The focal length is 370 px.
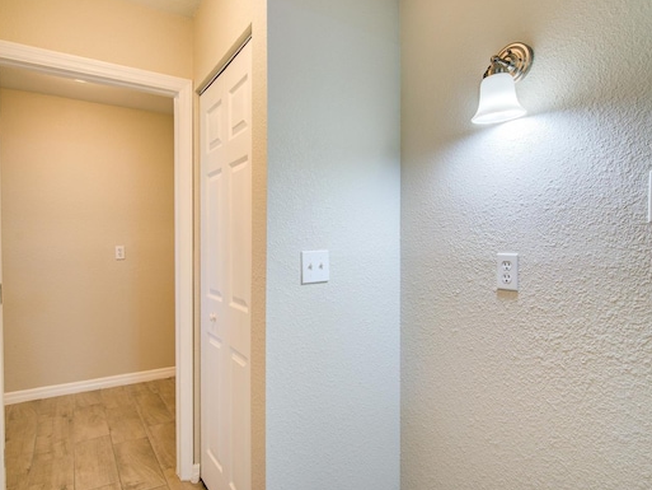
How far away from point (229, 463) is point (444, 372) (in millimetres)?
1008

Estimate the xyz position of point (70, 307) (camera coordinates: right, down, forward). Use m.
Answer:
(-2.09, 0.51, 2.91)

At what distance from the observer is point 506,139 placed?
1.08 m

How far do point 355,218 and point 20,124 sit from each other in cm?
289

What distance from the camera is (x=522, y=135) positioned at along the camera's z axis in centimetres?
104

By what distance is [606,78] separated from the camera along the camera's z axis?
2.89 feet

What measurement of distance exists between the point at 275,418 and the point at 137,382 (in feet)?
8.39

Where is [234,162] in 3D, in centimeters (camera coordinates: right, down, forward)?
(-38, -34, 148)

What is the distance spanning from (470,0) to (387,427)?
1.50m

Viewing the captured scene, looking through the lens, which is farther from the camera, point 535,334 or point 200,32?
point 200,32

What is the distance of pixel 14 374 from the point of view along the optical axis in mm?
2708

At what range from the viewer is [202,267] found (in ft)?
6.14

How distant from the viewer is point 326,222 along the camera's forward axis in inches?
50.0

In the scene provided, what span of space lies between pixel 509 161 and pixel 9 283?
338 cm

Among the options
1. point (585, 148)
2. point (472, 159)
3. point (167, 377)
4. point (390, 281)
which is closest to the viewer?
point (585, 148)

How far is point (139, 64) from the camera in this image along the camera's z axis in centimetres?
180

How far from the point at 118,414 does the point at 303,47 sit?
2.73m

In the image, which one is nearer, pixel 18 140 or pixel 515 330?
pixel 515 330

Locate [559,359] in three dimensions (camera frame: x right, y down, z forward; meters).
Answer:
(0.60, 0.29, 0.96)

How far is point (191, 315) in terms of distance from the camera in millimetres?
1914

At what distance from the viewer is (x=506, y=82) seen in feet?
3.17

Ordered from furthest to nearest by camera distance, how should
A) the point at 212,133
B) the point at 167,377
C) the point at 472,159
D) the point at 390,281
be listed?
the point at 167,377
the point at 212,133
the point at 390,281
the point at 472,159

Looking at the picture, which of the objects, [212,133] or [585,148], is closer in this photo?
[585,148]
